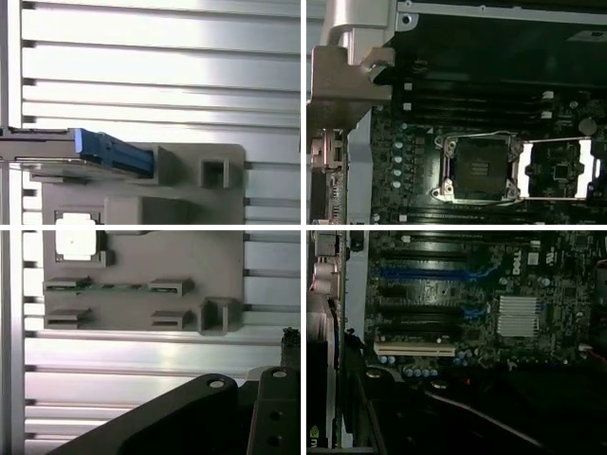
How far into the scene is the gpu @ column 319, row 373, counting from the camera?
The camera is 12.9 centimetres from the gpu @ column 319, row 373.
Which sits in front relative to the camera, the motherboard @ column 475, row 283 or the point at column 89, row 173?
Should be the point at column 89, row 173.
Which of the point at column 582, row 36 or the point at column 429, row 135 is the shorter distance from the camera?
the point at column 582, row 36
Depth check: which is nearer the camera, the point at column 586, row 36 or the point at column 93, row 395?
The point at column 586, row 36, by the look of it.
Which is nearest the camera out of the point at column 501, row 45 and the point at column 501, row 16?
The point at column 501, row 16 is the nearer one.
